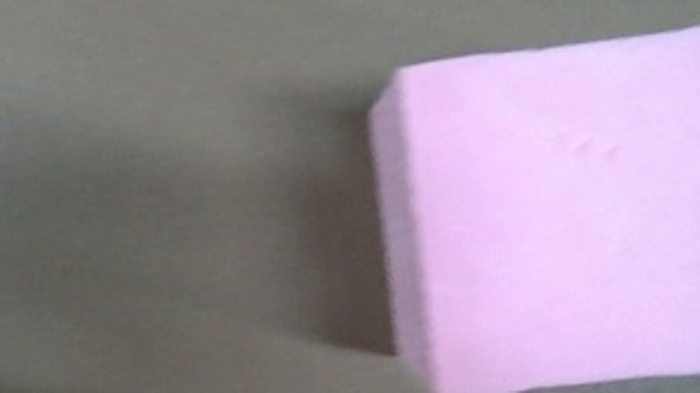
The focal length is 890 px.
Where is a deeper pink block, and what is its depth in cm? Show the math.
Location: (590, 205)
Endpoints: (574, 47), (608, 381)
Size in the image = sqrt((608 - 574)^2 + (381 - 47)^2) = 336 px
Physical size ≈ 5.8 cm
Distance = focal length * physical size / size in the image = 890 * 5.8 / 336 = 15.4 cm
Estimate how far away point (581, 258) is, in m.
0.153
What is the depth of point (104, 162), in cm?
21.8
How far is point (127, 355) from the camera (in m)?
0.222
